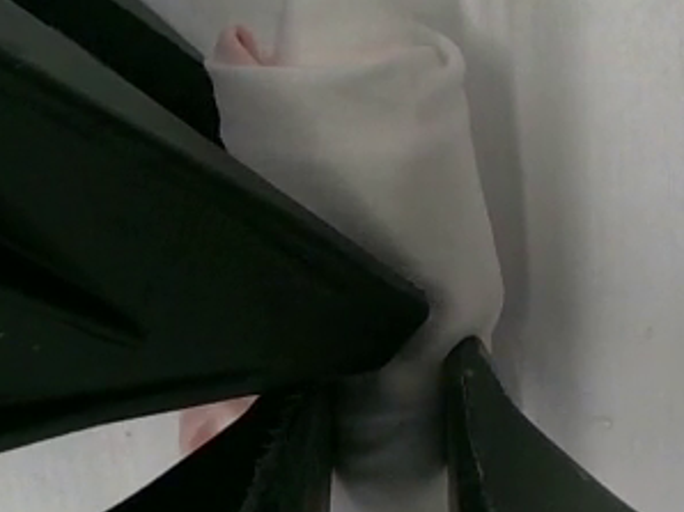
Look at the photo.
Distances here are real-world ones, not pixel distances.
- how far away is the spot at pixel x=145, y=21 from the spot at pixel x=285, y=446
- Roughly 7.5 cm
- Need the farther of the spot at pixel x=285, y=446 and the spot at pixel x=508, y=120 from the camera.
- The spot at pixel x=508, y=120
- Give me the depth of the spot at pixel x=664, y=42.
- Roughly 13.5 cm
